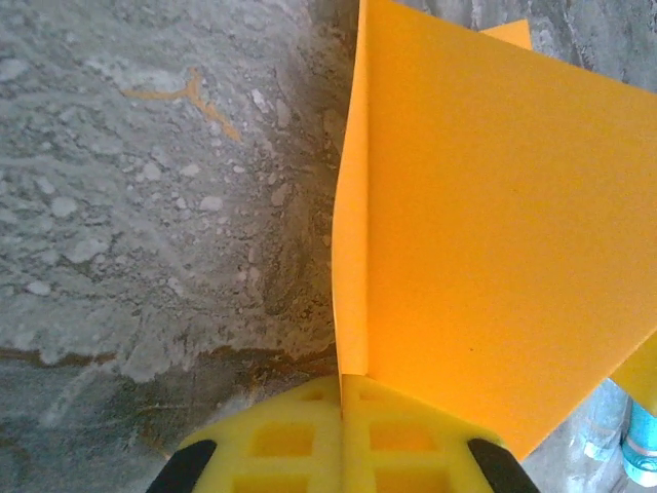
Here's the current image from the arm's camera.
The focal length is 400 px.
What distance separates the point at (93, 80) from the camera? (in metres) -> 0.062 metres
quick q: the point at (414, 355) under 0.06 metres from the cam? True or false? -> False
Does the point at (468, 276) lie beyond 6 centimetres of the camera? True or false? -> True
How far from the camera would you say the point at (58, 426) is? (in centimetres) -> 7.0 centimetres
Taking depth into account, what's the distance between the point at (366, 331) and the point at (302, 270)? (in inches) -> 1.0 inches
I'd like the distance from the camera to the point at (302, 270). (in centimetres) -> 9.8 centimetres
